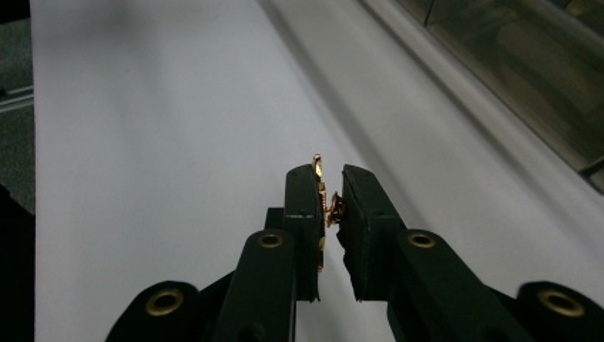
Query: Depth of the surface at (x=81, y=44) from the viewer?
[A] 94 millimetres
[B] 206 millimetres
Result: B
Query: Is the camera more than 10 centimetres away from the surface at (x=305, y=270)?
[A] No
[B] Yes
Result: A
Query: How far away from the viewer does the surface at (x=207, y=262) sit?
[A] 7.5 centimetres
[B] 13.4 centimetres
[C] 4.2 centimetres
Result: B
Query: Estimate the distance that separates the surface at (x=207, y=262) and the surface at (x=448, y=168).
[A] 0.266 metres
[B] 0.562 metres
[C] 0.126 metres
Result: C
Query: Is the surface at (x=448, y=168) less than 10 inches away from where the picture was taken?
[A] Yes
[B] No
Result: A
